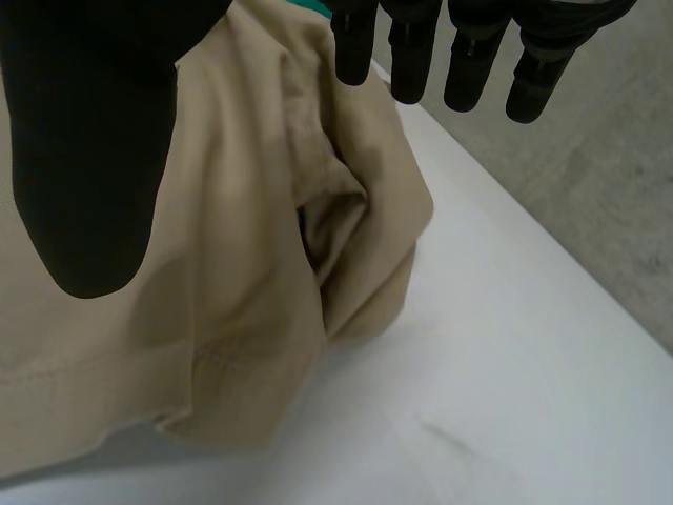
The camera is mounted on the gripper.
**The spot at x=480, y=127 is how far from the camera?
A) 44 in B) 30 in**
B

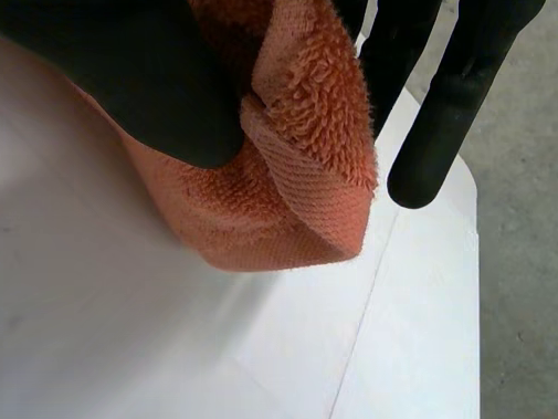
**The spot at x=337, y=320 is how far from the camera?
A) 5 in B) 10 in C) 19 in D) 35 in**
B

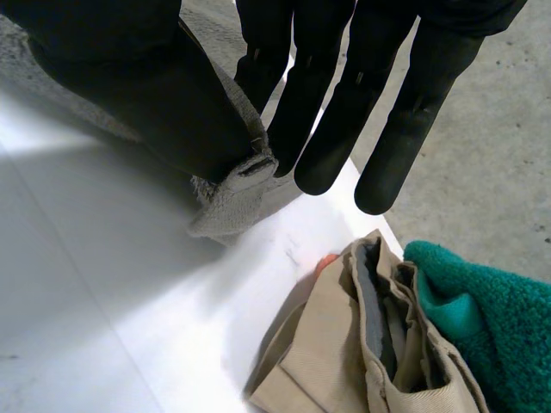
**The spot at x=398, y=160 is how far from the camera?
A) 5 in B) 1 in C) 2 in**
A

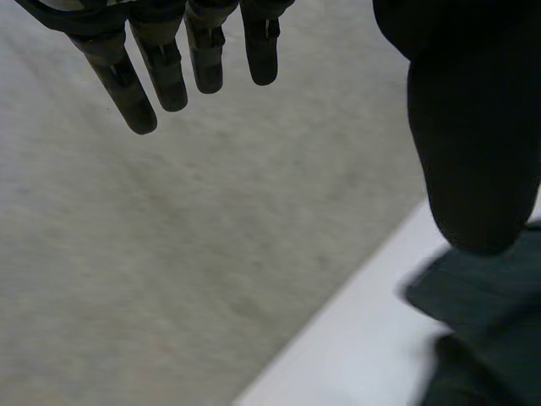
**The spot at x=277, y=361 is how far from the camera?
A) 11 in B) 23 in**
B

